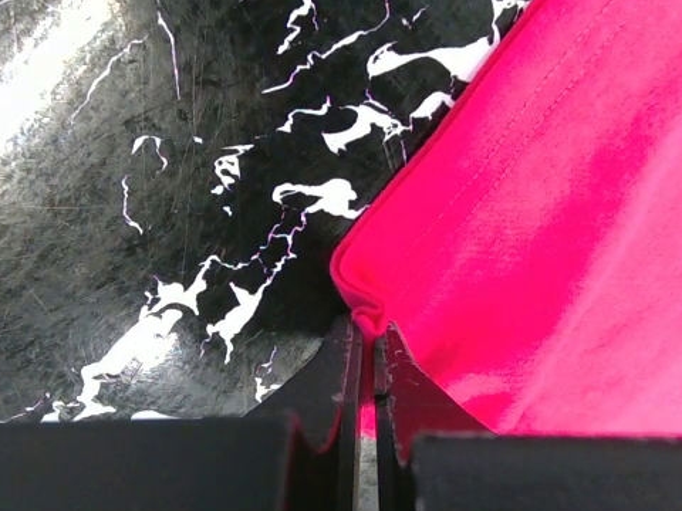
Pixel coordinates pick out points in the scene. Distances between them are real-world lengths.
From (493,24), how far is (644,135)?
0.179 feet

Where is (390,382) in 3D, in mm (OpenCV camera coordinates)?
(9, 24, 105)

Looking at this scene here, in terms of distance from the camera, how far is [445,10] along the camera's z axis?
0.422 ft

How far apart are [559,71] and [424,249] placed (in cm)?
5.7

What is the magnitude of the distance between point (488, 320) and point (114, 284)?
0.329 ft

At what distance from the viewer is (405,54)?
130 millimetres

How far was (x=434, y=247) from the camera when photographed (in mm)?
148

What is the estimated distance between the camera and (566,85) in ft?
0.46

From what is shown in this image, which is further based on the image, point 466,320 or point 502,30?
point 466,320

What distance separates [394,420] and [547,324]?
0.10m

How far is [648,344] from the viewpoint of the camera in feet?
0.58

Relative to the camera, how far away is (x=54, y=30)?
11.5 cm

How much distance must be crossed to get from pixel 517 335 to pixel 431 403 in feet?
0.27

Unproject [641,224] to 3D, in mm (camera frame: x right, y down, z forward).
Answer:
(90, -9, 159)

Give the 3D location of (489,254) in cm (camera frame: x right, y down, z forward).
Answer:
(4.1, 0.0, 15.2)

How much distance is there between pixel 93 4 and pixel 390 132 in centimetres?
6.9

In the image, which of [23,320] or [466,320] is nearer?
[23,320]

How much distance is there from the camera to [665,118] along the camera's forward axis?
148 mm

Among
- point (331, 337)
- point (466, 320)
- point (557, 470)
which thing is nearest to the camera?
point (557, 470)

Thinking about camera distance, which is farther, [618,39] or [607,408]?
[607,408]

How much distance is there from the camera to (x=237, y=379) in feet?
0.49

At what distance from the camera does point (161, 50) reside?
120mm

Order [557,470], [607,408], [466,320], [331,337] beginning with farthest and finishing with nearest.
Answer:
1. [607,408]
2. [466,320]
3. [331,337]
4. [557,470]
